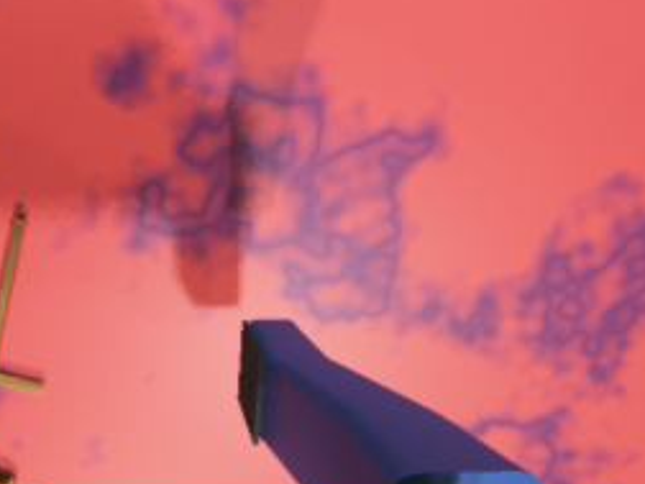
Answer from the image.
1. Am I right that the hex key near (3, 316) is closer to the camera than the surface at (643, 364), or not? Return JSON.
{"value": true}
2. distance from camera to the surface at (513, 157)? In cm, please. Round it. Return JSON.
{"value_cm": 15}
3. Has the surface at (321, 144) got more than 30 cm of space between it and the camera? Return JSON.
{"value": false}
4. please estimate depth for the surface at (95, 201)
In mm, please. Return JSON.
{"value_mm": 129}
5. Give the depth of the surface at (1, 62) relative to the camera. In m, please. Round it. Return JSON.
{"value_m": 0.12}
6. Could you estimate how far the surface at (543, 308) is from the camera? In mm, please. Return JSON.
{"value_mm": 168}
